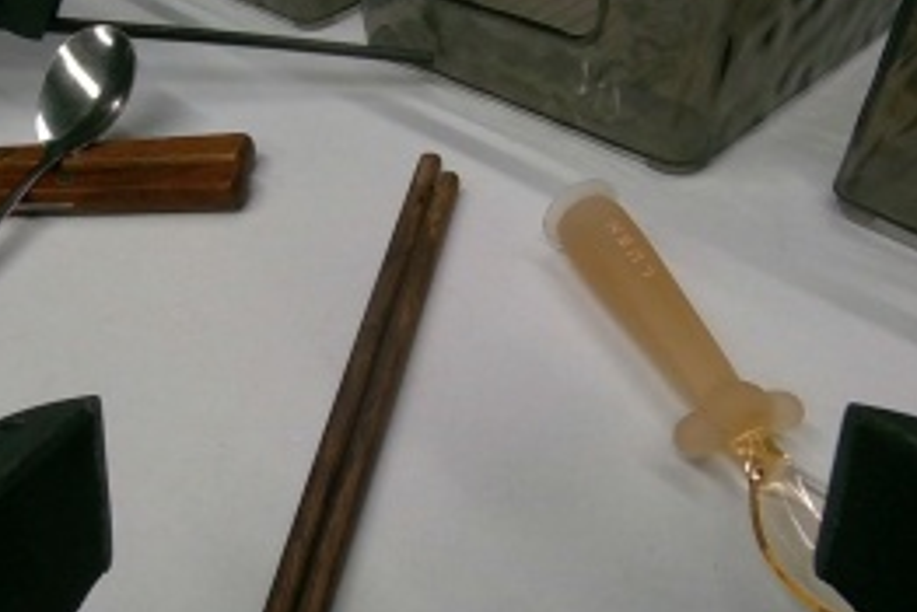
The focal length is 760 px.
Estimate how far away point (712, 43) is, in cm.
19.4
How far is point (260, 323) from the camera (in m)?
0.203
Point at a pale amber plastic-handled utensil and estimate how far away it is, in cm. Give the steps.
Position in the image: (736, 417)
Edges: (678, 447), (758, 385)
Apparent size = √((758 − 678)² + (447 − 385)²) = 101 px
Real size ≈ 2.0 cm
Depth = focal length × real size / apparent size = 760 × 2.0 / 101 = 15.0 cm
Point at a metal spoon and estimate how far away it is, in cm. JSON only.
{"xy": [89, 78], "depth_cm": 26.3}
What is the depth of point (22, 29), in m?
0.294
